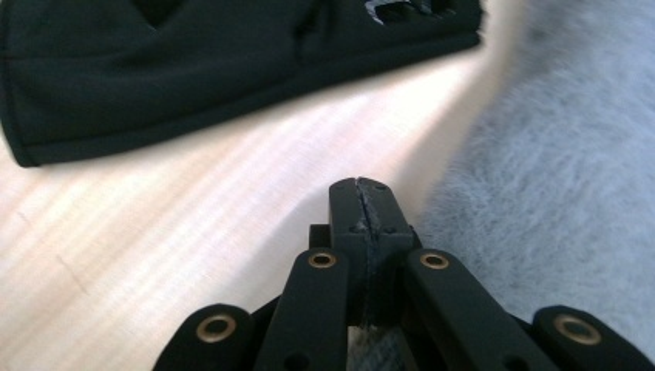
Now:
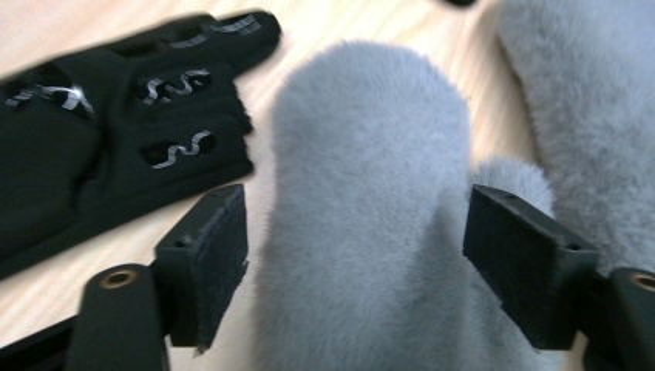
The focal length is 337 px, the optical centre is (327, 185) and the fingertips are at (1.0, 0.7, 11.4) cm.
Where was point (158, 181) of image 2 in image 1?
[384, 40]
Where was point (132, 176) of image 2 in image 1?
[357, 31]
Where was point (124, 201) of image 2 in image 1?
[347, 57]
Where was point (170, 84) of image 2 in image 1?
out of view
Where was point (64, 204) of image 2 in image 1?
[288, 53]
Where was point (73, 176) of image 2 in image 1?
[294, 25]
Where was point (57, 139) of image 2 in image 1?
out of view
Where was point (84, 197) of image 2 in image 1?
[306, 49]
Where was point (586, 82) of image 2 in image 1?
out of view
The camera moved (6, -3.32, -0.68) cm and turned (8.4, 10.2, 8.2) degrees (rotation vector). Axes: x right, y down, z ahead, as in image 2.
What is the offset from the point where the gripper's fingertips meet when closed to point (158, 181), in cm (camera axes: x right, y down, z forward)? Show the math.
In image 1: (384, 40)
Lens distortion: small
Corrected for the turn = (384, 40) rotated by (-8.4, -10.2, -8.2) degrees = (306, 94)
Shift in x = 306 - 158 = 148 px
Pixels from centre = 306 - 327 = -21 px
Depth = (focal length × move right - pixels from centre × move ahead) / shift = (337 × 6 - (-21) × (-0.68)) / 148 = (2022 - 14.28) / 148 = 2007.72 / 148 = 13.6 cm
Right of the camera = (x - centre x) × depth / focal length = (158 - 327) × 13.6 / 337 = -6.8 cm
Down from the camera = (y - centre y) × depth / focal length = (181 - 185) × 13.6 / 337 = -0.2 cm
Offset = (right, down, depth) - fingertips = (-6.8, -0.2, 13.6) - (1.0, 0.7, 11.4) = (-7.8, -0.9, 2.2) cm
Between the fingers? no
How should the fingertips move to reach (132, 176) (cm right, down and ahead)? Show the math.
In image 1: (357, 31)
Lens distortion: small
Corrected for the turn = (357, 31) rotated by (-8.4, -10.2, -8.2) degrees = (279, 88)
Shift in x = 279 - 132 = 147 px
Pixels from centre = 279 - 327 = -48 px
Depth = (focal length × move right - pixels from centre × move ahead) / shift = (337 × 6 - (-48) × (-0.68)) / 147 = (2022 - 32.64) / 147 = 1989.36 / 147 = 13.5 cm
Right of the camera = (x - centre x) × depth / focal length = (132 - 327) × 13.5 / 337 = -7.8 cm
Down from the camera = (y - centre y) × depth / focal length = (176 - 185) × 13.5 / 337 = -0.4 cm
Offset = (right, down, depth) - fingertips = (-7.8, -0.4, 13.5) - (1.0, 0.7, 11.4) = (-8.8, -1.1, 2.1) cm
Between the fingers? no
